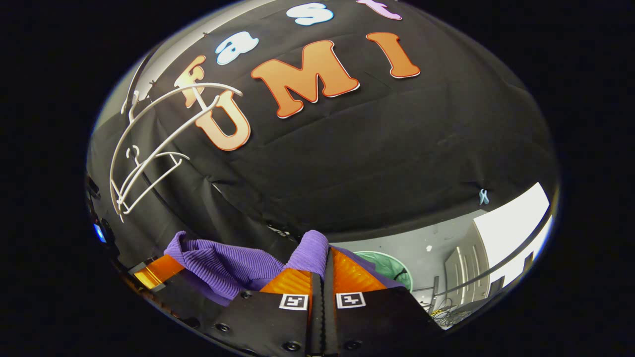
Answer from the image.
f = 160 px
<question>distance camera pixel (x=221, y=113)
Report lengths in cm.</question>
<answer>~60.3 cm</answer>
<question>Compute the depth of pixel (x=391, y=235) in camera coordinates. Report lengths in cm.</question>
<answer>~115.5 cm</answer>
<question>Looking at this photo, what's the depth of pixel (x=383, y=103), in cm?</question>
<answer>~55.9 cm</answer>
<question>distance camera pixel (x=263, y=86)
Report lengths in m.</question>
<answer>~0.531 m</answer>
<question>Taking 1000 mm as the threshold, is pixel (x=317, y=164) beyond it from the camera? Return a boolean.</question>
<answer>False</answer>
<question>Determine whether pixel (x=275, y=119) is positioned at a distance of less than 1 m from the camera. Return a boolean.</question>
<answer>True</answer>
